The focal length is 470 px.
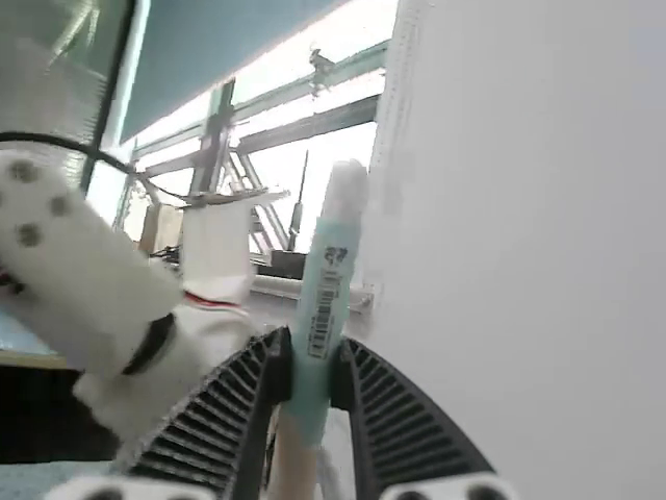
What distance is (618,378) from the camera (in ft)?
1.314

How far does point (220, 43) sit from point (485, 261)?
3.699 ft

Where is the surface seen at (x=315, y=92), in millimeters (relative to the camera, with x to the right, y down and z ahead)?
(-72, -401, 1190)

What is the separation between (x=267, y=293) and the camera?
0.795m

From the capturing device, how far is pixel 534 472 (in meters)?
0.433

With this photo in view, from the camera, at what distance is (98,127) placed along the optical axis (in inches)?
90.01

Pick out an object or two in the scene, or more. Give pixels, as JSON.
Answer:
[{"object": "pale teal marker", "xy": [325, 273]}]

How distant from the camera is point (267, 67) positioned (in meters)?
1.402

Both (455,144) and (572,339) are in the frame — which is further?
(455,144)

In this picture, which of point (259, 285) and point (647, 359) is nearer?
point (647, 359)

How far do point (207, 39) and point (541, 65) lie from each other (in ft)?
3.774

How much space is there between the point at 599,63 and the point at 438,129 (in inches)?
7.59

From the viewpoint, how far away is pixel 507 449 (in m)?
0.455

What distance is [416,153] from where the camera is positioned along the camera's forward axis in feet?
2.055

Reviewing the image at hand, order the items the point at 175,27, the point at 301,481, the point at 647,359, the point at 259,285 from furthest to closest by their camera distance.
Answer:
the point at 175,27
the point at 259,285
the point at 647,359
the point at 301,481

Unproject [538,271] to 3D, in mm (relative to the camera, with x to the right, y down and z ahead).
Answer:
(194, 21, 471)

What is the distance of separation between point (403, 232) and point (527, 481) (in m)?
0.308

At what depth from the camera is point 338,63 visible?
1.136 metres
